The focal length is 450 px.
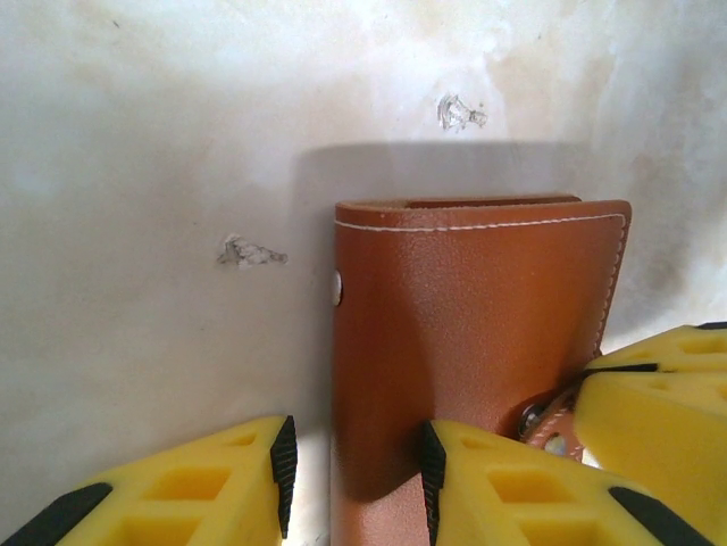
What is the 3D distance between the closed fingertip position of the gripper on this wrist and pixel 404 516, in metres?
0.021

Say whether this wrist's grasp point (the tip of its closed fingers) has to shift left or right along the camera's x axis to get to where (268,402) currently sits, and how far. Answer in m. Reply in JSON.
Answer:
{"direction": "left", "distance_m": 0.018}

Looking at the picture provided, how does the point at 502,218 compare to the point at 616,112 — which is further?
the point at 616,112

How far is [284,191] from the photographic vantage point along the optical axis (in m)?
0.080

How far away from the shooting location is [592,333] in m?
0.108

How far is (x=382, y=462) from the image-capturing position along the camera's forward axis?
89mm

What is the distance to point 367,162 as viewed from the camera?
0.087m

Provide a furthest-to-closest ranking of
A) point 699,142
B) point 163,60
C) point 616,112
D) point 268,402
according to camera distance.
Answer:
point 699,142, point 616,112, point 268,402, point 163,60

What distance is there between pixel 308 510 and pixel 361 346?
4.8 centimetres

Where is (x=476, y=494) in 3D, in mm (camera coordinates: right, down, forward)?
(17, 30, 62)

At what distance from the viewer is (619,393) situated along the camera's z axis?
9.1 cm

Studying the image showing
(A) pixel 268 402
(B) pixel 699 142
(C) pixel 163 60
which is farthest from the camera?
(B) pixel 699 142

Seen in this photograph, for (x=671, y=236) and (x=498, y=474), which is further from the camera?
(x=671, y=236)

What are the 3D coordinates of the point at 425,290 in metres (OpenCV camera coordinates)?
(0.012, 0.002, 0.080)

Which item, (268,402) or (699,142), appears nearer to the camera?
(268,402)

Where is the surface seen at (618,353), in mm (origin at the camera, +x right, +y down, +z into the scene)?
(65, 19, 109)

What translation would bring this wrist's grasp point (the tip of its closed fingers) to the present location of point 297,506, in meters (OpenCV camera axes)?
(-0.014, 0.018, 0.007)

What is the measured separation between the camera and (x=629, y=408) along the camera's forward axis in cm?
8.9

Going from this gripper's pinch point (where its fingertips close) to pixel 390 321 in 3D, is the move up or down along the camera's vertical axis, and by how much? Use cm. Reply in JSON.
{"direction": "up", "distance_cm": 2.6}

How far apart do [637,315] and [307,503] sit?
0.434 ft

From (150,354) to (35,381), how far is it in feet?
0.054

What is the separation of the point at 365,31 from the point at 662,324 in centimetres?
16.2

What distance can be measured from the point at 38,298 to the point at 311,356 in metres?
0.048

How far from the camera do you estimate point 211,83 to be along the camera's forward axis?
6.9cm

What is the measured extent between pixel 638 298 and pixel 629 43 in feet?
0.277

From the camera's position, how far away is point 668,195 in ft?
0.488

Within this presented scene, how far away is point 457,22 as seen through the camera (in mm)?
89
